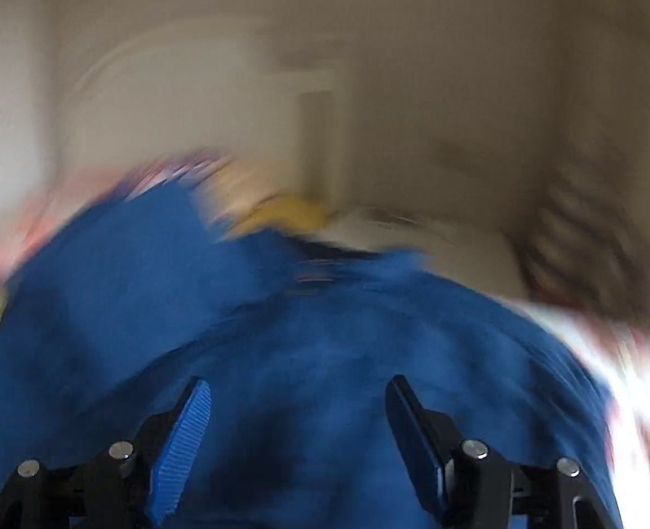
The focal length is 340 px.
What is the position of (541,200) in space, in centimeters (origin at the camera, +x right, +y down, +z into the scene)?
(66.7, -21.2, 88.5)

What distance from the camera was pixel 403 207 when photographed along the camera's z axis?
1053 millimetres

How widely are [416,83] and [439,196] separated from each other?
35.3 centimetres

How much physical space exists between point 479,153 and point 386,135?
284 millimetres

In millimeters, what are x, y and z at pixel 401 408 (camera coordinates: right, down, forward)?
(24, 43, 96)

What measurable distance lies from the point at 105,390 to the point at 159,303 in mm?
80

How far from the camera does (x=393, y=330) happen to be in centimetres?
25.1

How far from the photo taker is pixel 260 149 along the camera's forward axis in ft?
3.611

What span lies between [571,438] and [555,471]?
12.3cm

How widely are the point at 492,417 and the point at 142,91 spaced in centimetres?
151.9

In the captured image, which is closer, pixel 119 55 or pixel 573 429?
pixel 573 429

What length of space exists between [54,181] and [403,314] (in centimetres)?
224.7

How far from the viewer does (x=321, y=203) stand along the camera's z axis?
43.41 inches

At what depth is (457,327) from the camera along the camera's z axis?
0.256m

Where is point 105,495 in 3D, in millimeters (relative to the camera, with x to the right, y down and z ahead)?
(-45, 47, 47)

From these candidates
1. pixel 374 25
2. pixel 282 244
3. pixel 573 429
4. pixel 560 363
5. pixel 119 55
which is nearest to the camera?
pixel 573 429

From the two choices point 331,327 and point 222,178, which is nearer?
point 331,327

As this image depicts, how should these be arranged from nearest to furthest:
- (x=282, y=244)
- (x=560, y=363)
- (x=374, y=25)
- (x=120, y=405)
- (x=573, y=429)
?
(x=573, y=429) → (x=120, y=405) → (x=560, y=363) → (x=282, y=244) → (x=374, y=25)

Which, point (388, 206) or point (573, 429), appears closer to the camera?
point (573, 429)

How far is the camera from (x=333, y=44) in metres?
0.895

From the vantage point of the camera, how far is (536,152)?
0.833 meters

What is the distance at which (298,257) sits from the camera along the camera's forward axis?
0.365m

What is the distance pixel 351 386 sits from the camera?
0.653ft
